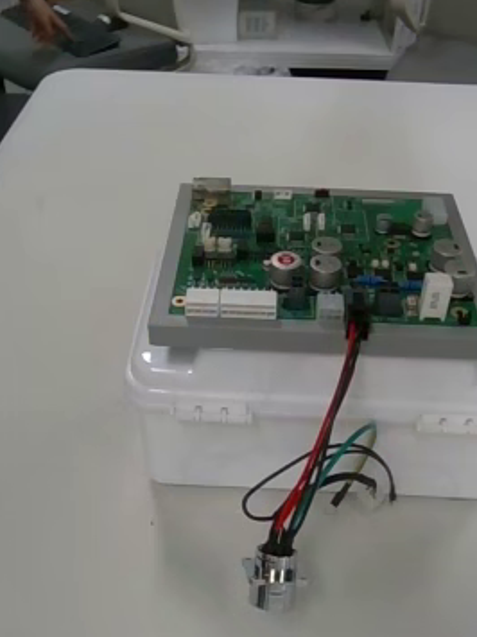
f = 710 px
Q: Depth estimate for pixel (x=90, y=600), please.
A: About 42.0 centimetres.
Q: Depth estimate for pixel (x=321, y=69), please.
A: About 270.8 centimetres.
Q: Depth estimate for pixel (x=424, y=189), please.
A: About 84.6 centimetres.
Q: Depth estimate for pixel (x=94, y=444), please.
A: About 52.2 centimetres.
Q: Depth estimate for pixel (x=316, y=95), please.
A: About 106.9 centimetres.
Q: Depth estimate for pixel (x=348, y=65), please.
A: About 270.0 centimetres.
